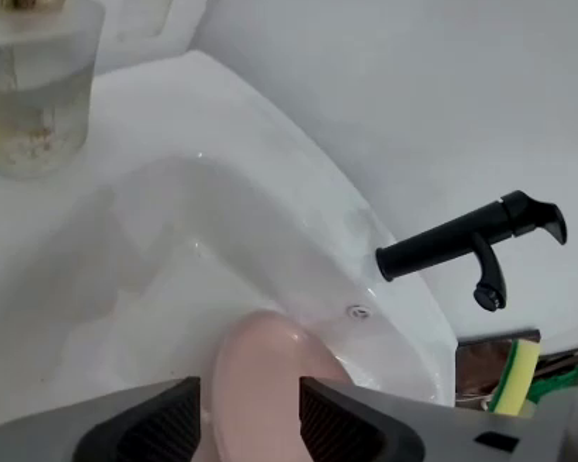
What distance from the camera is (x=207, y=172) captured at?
0.573 feet

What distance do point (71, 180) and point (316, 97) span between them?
269 millimetres

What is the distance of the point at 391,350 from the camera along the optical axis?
0.276 meters

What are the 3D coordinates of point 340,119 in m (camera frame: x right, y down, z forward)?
(0.067, -0.144, 0.269)

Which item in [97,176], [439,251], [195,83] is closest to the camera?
[97,176]

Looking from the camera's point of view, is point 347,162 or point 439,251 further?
point 347,162

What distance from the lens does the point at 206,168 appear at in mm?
171

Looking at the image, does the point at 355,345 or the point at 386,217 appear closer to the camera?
the point at 355,345

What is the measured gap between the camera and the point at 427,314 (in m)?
0.326

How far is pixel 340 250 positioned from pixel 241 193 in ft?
0.383

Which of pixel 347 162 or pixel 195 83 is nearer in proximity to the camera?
pixel 195 83

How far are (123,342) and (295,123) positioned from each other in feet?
1.068

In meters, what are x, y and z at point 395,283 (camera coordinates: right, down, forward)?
(0.149, 0.068, 0.280)

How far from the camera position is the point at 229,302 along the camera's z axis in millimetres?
229

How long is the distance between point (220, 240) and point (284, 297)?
0.108 metres

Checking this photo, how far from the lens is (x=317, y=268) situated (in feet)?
0.744

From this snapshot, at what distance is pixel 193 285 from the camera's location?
0.690ft

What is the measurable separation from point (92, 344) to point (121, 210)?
126mm

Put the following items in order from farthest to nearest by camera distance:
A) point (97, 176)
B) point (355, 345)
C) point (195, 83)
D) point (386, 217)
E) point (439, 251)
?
1. point (386, 217)
2. point (355, 345)
3. point (439, 251)
4. point (195, 83)
5. point (97, 176)

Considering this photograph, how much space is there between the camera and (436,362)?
30.7 centimetres

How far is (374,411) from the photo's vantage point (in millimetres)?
52

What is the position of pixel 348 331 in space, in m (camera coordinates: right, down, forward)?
(0.087, 0.135, 0.271)

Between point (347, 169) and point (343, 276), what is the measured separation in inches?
6.22
